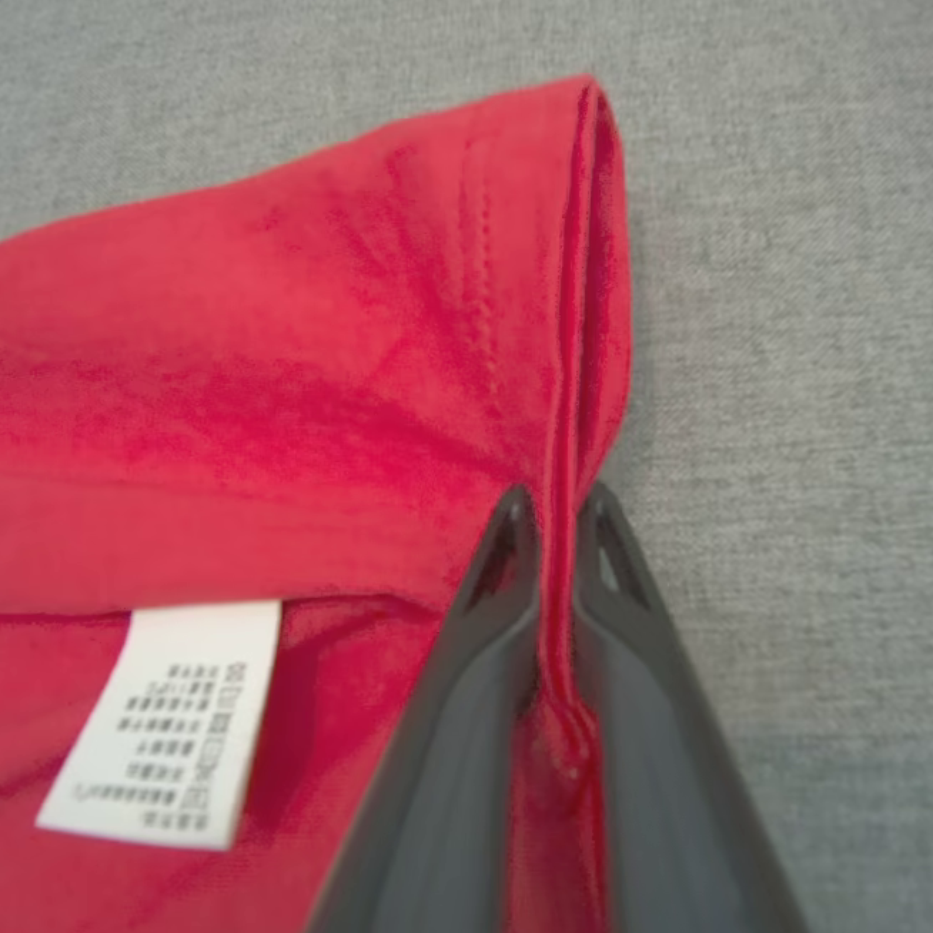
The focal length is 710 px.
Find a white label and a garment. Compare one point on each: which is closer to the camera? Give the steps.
White label: pixel (153, 775), depth ≈ 8.6 cm
Garment: pixel (204, 401), depth ≈ 11.6 cm
Comparison: 8.6 < 11.6
Closer: white label
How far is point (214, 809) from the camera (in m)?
0.082
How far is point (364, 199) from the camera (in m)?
0.112
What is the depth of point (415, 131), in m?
0.110
